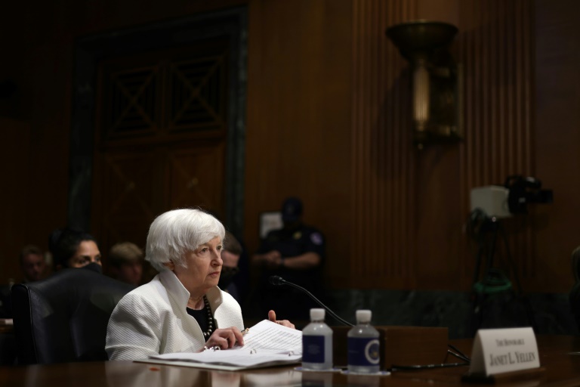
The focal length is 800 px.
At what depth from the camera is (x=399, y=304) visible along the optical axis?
7.02 meters

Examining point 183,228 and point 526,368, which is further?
point 183,228

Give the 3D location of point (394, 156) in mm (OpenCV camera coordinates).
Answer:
(939, -336, 7211)

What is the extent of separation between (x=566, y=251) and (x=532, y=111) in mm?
1177

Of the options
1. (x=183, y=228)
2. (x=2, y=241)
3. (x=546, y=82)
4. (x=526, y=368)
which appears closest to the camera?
(x=526, y=368)

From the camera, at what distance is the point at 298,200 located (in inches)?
289

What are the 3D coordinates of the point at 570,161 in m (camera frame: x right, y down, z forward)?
(2.23, -0.25, 6.38)

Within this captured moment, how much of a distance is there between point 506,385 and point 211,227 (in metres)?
1.47

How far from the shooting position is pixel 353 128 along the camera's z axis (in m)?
7.43

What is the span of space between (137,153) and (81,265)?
4657 mm

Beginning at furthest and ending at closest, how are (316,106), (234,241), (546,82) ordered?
(316,106), (546,82), (234,241)

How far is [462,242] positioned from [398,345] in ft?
15.9

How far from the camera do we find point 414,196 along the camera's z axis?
707cm

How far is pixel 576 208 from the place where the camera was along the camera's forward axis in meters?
6.32

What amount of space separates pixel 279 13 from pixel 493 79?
7.83 feet

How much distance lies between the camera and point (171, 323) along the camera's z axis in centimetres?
273

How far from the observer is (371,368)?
1.97 m

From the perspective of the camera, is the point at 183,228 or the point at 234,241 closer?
the point at 183,228

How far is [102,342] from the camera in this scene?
116 inches

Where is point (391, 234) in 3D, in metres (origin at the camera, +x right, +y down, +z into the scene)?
(0.91, 0.37, 7.17)

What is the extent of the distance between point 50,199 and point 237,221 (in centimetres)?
276

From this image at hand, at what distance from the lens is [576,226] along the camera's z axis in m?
6.31

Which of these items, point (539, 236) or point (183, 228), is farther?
point (539, 236)
